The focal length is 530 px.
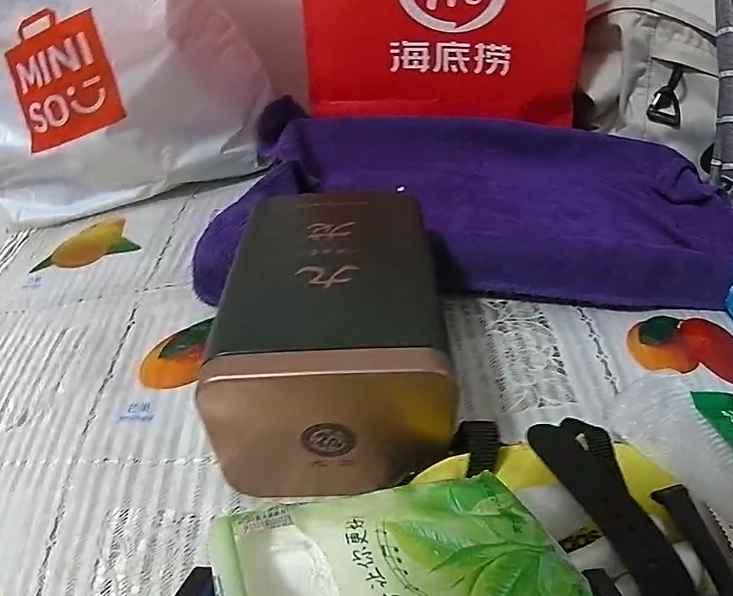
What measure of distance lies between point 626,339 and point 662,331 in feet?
0.097

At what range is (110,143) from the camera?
0.338 meters

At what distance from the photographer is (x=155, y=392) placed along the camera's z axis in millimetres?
229

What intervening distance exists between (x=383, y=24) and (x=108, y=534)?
39.0 centimetres

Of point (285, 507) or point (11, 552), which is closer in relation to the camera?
point (285, 507)

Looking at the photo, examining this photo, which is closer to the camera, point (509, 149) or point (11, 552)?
point (11, 552)

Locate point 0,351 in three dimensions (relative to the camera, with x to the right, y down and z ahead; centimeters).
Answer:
(-22.4, 1.6, 26.5)

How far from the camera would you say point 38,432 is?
212 mm

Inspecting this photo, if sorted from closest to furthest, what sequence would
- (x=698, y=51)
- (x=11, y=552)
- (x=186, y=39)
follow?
(x=11, y=552), (x=186, y=39), (x=698, y=51)

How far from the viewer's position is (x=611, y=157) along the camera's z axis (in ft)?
1.364

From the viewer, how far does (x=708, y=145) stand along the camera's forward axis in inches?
16.17

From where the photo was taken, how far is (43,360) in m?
0.254

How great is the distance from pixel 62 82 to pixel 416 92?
0.272 m

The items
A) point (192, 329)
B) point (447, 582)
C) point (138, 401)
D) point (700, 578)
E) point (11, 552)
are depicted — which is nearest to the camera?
point (447, 582)

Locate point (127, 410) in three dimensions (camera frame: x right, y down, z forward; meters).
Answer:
(-0.111, 0.046, 0.221)

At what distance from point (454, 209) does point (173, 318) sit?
0.192 meters

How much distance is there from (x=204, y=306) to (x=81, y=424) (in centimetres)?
9.4

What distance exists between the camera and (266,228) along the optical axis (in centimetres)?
21.6

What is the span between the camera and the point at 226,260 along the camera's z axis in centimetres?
26.1

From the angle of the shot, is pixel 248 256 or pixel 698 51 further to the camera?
pixel 698 51

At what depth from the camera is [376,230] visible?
21.1 cm

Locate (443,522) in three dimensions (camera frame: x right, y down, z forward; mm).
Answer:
(16, 47, 103)

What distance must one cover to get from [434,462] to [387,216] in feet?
0.341
